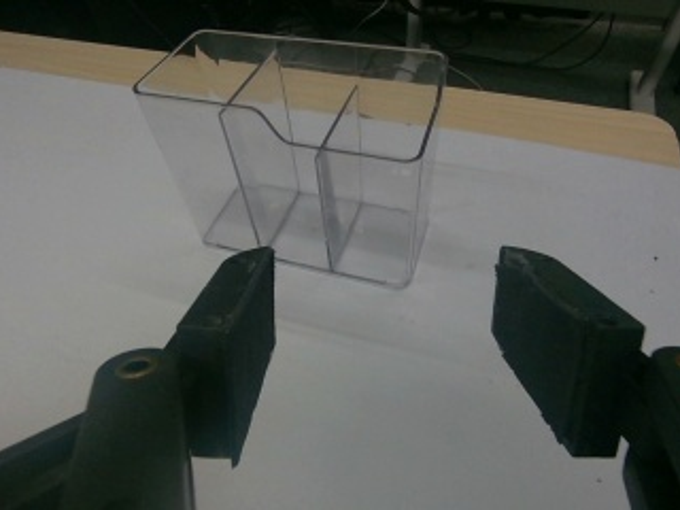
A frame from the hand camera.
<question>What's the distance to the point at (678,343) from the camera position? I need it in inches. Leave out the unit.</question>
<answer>8.5</answer>
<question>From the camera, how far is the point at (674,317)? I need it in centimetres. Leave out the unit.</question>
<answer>22.6</answer>
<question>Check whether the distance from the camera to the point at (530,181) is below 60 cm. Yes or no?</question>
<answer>yes</answer>
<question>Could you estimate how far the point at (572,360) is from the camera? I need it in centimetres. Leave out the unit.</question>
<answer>7.3</answer>
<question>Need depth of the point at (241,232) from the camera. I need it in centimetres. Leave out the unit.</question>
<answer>25.7</answer>
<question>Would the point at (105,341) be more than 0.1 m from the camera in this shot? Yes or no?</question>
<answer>yes</answer>
